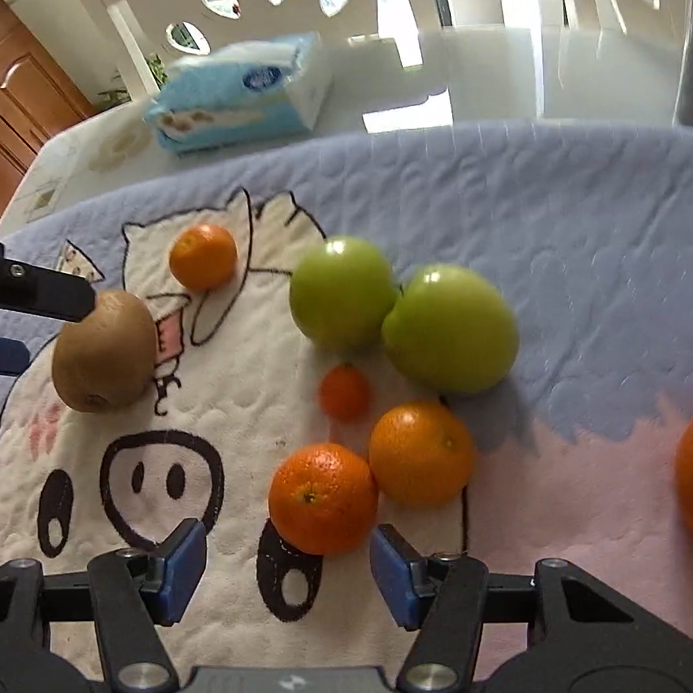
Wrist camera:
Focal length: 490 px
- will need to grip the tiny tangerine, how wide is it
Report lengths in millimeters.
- 23 mm.
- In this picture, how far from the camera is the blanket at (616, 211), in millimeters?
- 190 mm.
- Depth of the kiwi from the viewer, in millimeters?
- 222 mm.
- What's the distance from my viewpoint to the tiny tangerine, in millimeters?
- 197 mm.
